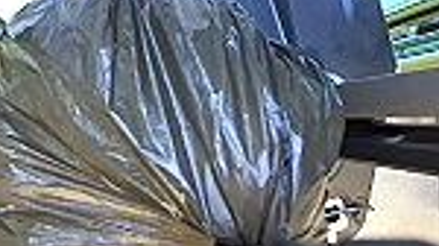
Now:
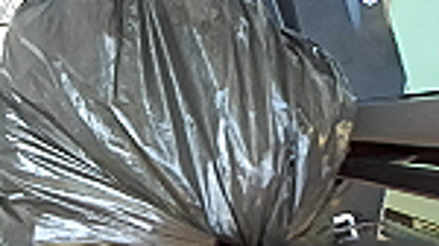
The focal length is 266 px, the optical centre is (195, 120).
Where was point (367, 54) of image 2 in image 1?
[359, 41]
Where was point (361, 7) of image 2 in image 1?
out of view
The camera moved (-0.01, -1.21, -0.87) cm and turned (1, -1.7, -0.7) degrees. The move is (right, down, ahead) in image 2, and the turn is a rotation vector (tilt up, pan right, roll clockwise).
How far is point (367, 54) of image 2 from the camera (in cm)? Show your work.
Same point in image 1: (359, 41)
Lens distortion: small
With the camera's turn undone = (359, 41) rotated by (-1, 1.7, 0.7) degrees = (370, 47)
Shift in y = 47 − 54 = -7 px, too small to triangulate
Depth by eye ≈ 53.6 cm
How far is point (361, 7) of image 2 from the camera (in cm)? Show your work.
Same point in image 1: out of view, so can't triangulate
Depth by eye ≈ 54.7 cm
